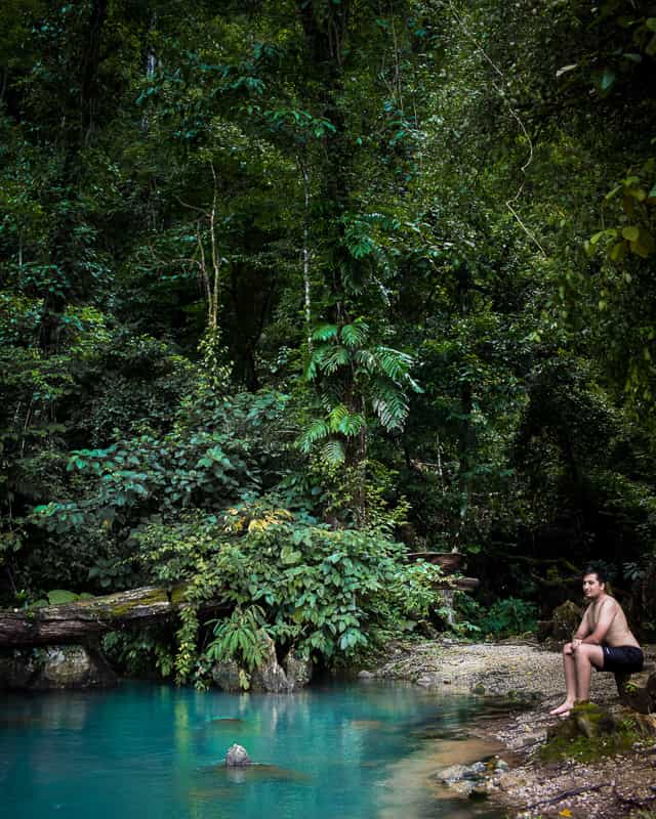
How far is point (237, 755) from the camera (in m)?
5.711
